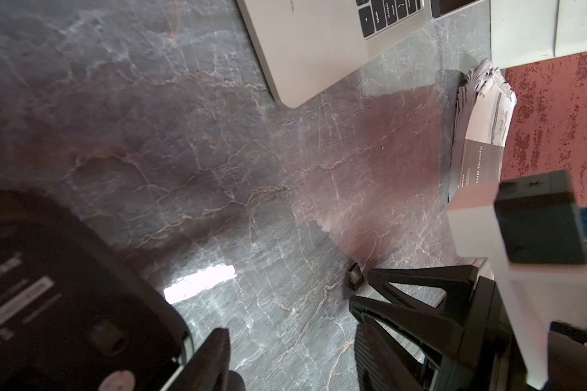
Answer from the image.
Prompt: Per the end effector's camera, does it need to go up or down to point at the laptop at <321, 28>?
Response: up

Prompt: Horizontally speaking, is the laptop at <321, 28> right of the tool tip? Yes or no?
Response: yes

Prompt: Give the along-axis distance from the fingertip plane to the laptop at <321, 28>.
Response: 0.115 m

